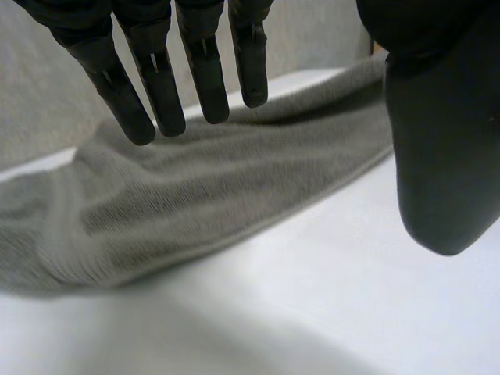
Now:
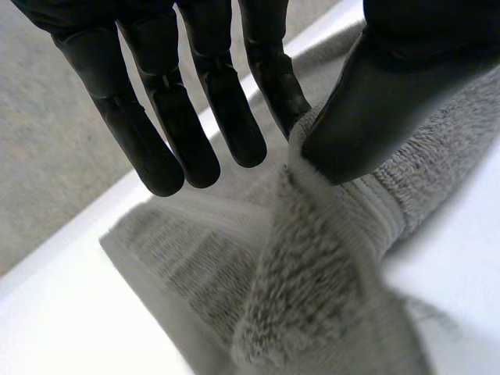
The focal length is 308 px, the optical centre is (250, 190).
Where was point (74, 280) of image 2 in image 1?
out of view
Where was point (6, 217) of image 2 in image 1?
out of view
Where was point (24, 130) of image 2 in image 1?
out of view
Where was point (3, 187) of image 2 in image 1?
out of view
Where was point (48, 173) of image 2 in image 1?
out of view
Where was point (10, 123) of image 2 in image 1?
out of view
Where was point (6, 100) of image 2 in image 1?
out of view
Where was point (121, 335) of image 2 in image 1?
out of view
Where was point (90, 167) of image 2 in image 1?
out of view
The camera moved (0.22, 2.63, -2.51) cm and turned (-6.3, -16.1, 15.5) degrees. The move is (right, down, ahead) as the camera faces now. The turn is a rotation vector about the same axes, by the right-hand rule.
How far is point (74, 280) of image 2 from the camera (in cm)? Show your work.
In image 1: out of view, so can't triangulate
Depth by eye ≈ 42.2 cm
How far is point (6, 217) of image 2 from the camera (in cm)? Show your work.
In image 1: out of view, so can't triangulate
Depth by eye ≈ 54.5 cm
